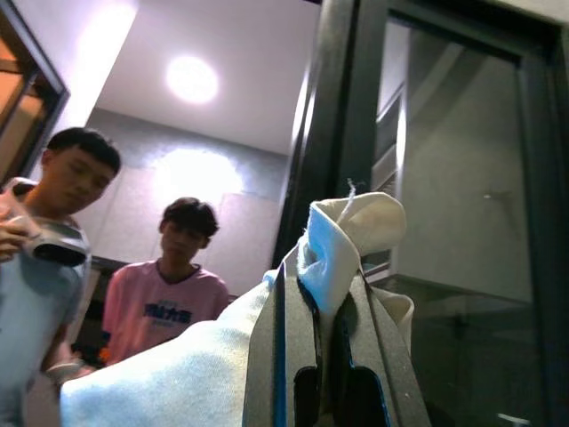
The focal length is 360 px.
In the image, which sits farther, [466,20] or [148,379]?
[466,20]

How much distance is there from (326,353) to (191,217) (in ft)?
3.761

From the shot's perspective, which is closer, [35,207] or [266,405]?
[266,405]

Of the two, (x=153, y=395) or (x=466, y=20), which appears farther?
(x=466, y=20)

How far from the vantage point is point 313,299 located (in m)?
0.081

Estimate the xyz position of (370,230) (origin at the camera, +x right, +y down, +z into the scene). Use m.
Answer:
(0.022, 0.006, 0.092)

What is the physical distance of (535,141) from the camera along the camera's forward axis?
35.12 inches

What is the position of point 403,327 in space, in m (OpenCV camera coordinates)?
(0.033, 0.033, 0.100)

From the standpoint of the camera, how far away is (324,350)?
78 mm

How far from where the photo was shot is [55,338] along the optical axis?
1048 millimetres

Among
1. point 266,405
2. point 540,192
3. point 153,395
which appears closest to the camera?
point 266,405

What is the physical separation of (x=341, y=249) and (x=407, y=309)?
0.046 m

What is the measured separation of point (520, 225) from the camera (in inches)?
34.18

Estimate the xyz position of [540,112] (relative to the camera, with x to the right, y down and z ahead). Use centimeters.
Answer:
(65.8, -24.8, 92.2)

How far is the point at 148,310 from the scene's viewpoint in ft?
3.902

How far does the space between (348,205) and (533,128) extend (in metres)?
1.036

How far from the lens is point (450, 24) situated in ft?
3.019

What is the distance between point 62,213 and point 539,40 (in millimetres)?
1376

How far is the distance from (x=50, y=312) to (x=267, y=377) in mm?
1144

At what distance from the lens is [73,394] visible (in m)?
0.099

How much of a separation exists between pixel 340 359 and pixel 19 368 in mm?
1154

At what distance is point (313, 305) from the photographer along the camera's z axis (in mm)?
80

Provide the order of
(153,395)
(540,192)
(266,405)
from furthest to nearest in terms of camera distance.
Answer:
(540,192)
(153,395)
(266,405)
